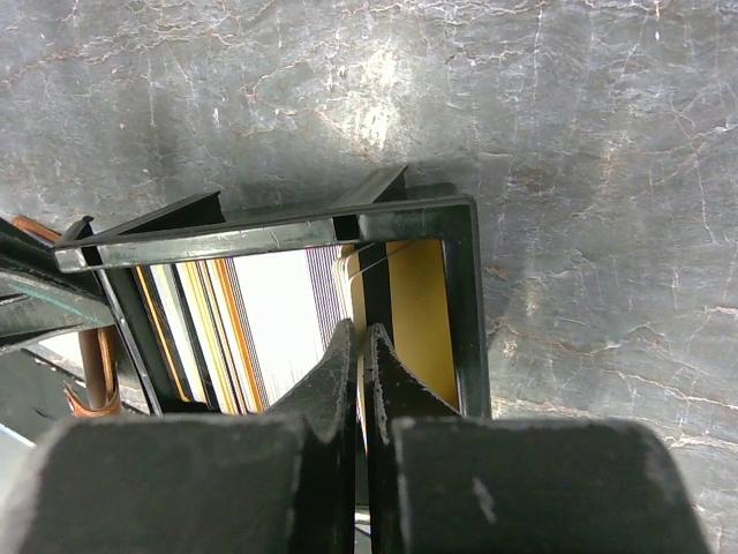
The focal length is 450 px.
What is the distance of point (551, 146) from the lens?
0.172m

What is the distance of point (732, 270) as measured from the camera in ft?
0.542

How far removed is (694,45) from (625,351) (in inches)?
4.58

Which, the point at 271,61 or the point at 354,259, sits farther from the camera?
the point at 271,61

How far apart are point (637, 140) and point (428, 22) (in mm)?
88

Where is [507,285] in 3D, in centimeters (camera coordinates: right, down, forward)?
(6.2, 0.3, 20.0)

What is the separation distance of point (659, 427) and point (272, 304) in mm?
178

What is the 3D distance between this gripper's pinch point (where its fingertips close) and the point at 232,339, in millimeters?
67

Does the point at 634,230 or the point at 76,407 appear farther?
the point at 76,407

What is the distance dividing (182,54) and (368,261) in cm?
15.1

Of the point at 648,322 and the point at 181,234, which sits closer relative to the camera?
the point at 181,234

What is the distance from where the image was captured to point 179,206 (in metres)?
0.208

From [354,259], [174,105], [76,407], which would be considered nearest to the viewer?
[354,259]

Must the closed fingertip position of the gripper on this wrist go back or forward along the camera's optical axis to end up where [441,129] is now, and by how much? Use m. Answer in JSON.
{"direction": "forward", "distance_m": 0.035}

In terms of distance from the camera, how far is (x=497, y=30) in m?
0.164

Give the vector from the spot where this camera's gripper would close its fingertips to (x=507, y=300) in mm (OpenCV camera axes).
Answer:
(65, -8, 53)

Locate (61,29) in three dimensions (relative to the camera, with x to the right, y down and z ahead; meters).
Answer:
(-0.161, -0.132, 0.237)

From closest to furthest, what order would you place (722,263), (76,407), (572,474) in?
1. (572,474)
2. (722,263)
3. (76,407)

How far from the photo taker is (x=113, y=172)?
0.263m

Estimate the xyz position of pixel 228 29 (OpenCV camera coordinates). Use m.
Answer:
(-0.062, -0.112, 0.202)

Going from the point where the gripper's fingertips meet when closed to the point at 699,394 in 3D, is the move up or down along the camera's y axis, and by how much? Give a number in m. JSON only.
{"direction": "down", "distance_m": 0.031}

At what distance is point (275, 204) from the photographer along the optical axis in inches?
9.02

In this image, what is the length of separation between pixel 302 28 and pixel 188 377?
16.2cm

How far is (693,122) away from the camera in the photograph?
0.153 meters

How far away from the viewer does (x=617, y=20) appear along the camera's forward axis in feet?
0.491

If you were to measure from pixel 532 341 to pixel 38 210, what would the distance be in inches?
12.67

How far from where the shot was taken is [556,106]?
166 mm
